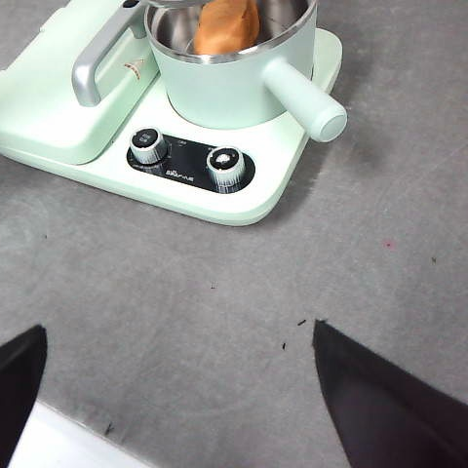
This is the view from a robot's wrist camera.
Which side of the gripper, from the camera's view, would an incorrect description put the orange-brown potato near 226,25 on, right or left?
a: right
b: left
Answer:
b
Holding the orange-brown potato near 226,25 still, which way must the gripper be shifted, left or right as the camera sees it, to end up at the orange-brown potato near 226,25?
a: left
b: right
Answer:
b
